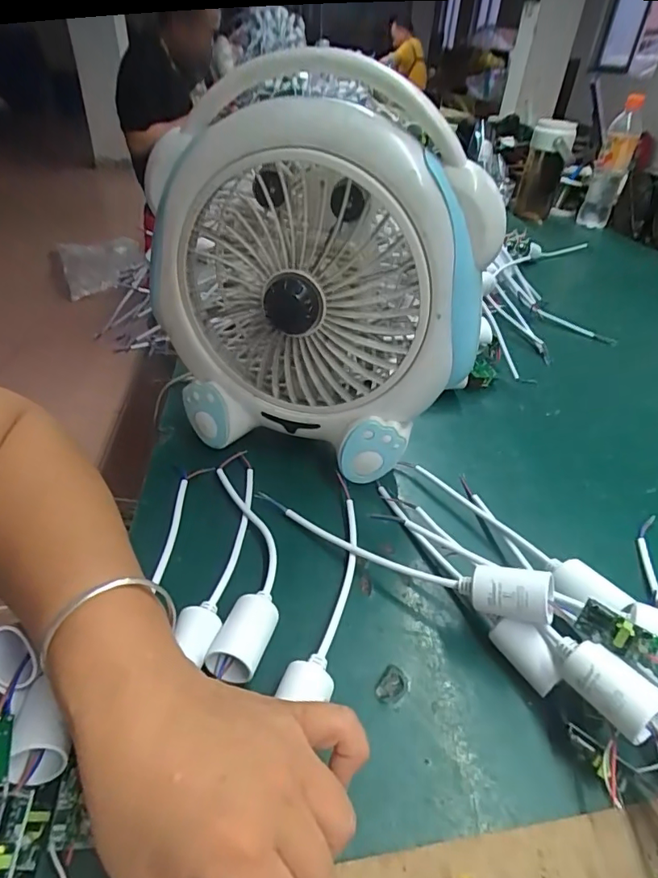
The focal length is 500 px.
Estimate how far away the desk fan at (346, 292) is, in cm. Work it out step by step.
Endpoints: (351, 51), (354, 484)
Physical span ≈ 33.1 cm
Span in pixels = √((354 - 351)² + (484 - 51)²) = 433 px
Depth = focal length × physical span / span in pixels = 500 × 33.1 / 433 = 38.2 cm
